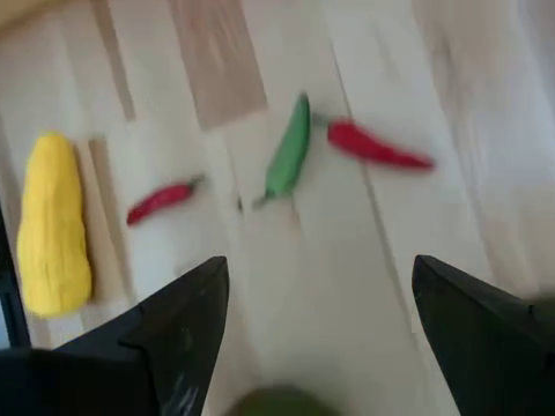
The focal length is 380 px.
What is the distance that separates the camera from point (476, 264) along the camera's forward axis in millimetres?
178

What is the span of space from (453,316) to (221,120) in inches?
6.99

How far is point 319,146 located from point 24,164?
22.6cm

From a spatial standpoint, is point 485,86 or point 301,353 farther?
point 301,353

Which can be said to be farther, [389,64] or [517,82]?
[389,64]

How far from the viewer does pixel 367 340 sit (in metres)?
0.20

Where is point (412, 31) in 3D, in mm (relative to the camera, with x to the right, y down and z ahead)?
(68, -89, 188)

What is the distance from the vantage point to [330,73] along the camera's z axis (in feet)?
0.67

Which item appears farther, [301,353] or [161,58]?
[161,58]

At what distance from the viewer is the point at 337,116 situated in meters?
0.20

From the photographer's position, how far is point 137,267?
0.25m

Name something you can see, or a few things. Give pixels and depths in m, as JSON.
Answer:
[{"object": "green chilli", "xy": [288, 147], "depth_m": 0.201}]

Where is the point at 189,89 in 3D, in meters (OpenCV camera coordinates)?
(-0.054, -0.073, 0.234)

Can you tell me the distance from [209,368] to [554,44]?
0.20 metres

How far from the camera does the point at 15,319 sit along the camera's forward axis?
0.29 metres

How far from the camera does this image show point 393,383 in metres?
0.19

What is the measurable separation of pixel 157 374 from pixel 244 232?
160 mm

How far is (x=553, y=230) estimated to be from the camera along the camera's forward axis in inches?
6.58
